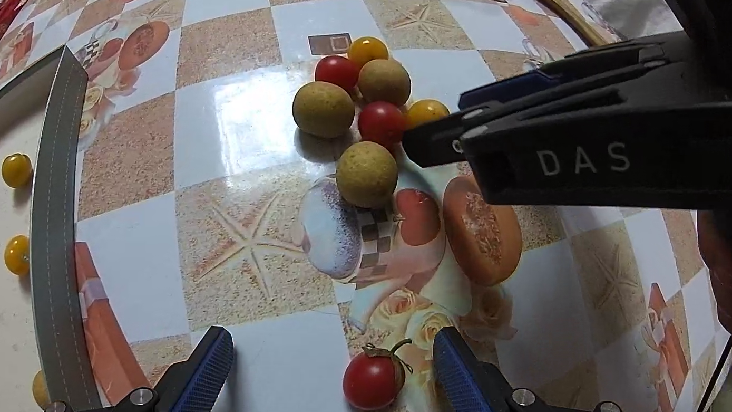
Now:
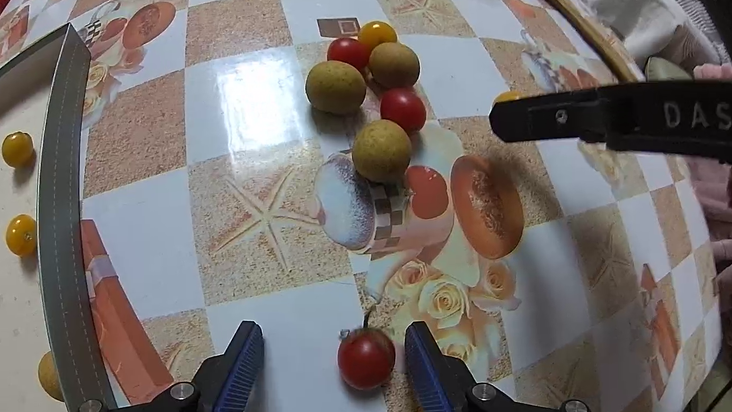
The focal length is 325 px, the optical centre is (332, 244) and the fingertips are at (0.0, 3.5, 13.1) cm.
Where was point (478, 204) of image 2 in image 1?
[472, 228]
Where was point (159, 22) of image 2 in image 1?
[153, 42]
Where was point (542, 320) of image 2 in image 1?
[540, 348]
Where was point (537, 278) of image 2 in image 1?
[535, 304]
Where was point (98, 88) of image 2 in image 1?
[94, 110]
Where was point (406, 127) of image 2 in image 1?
[392, 150]
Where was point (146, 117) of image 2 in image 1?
[137, 141]
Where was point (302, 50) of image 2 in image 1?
[292, 69]
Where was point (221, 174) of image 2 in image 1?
[206, 200]
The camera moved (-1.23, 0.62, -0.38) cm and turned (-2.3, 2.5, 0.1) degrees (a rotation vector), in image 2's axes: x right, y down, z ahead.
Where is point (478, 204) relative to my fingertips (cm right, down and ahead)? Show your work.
Same point in image 1: (472, 228)
Lens distortion: too large to triangulate
Depth ≈ 14.6 cm
Right of the camera ≈ 7.1 cm
Down from the camera ≈ -1.9 cm
From the fingertips = (right, down, depth) − fingertips = (7.1, -1.9, 14.6) − (0.0, 3.5, 13.1) = (7.1, -5.4, 1.5) cm
Between the fingers? no
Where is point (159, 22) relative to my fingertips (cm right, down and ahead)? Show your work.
Same point in image 1: (153, 42)
Lens distortion: significant, but it mostly cancels in the depth
Corrected for the turn = (153, 42) rotated by (2.3, -2.5, -0.1) degrees = (128, 18)
Disparity in x = 128 − 159 = -31 px
Pixels from centre = 128 − 332 = -204 px
Depth = (focal length × move right − pixels from centre × move ahead) ÷ disparity = (325 × (-1.23) − (-204) × (-0.38)) ÷ (-31) = (-399.75 − 77.52) ÷ (-31) = -477.27 ÷ (-31) = 15.4 cm
Right of the camera ≈ -11.4 cm
Down from the camera ≈ -14.5 cm
From the fingertips = (right, down, depth) − fingertips = (-11.4, -14.5, 15.4) − (0.0, 3.5, 13.1) = (-11.4, -18.0, 2.3) cm
Between the fingers? no
